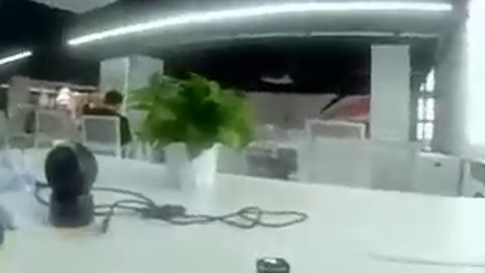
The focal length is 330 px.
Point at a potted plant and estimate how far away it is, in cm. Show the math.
Pixel: (194, 116)
Opposite edges: (161, 147), (235, 91)
Size in pixels = sqrt((235 - 161)^2 + (147 - 91)^2) = 93 px
Actual size ≈ 24.4 cm
Distance = focal length * actual size / size in pixels = 330 * 24.4 / 93 = 86.6 cm
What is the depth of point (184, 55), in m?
5.117
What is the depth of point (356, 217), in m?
0.672
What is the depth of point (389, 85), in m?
4.619
